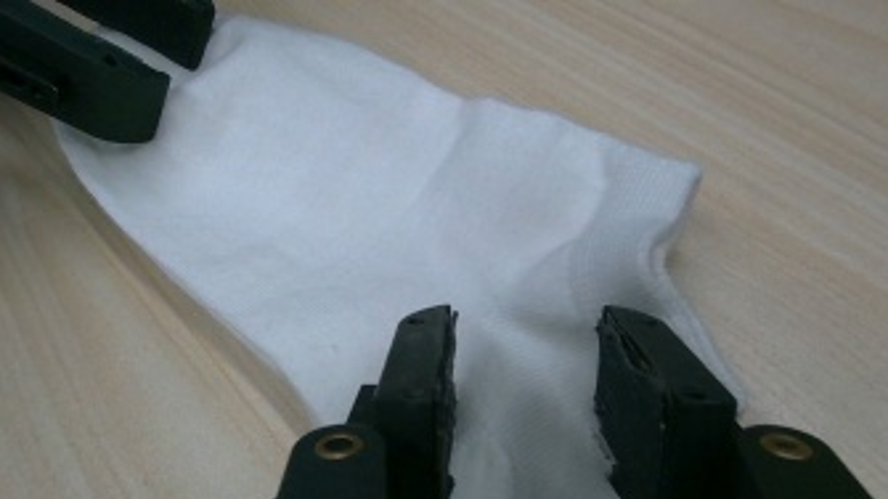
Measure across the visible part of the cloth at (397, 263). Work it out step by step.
Real size ≈ 7.6 cm
Edge pixels: (276, 368), (563, 120)
Apparent size = √((563 - 276)² + (368 - 120)²) = 379 px
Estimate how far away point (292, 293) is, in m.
0.12
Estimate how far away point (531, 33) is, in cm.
16.3
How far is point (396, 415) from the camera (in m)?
0.07
